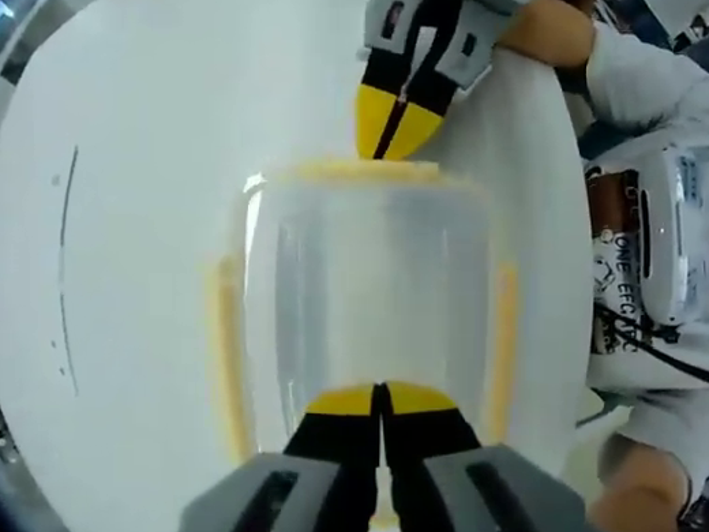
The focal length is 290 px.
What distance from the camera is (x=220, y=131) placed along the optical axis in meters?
0.20

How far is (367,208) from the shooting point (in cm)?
20.3

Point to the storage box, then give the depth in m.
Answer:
[368, 291], 0.202 m

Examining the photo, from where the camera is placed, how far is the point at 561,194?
0.21 meters

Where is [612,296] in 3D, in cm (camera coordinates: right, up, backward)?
(27.0, -3.8, -21.0)

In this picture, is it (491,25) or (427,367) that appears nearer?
(491,25)

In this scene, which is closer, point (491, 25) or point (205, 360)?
point (491, 25)

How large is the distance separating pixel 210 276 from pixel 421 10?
226 millimetres

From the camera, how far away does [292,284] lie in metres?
0.20

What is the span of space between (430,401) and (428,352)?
121 mm

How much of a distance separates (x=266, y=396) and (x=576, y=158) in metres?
0.35

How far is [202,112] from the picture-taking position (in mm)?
203

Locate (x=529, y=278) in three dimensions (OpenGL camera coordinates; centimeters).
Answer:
(14.3, -1.2, -20.4)

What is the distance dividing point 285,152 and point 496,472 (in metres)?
0.22

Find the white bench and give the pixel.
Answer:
[123,195]

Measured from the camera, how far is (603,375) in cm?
21.0

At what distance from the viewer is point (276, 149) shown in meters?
0.20

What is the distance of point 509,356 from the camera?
0.20 meters
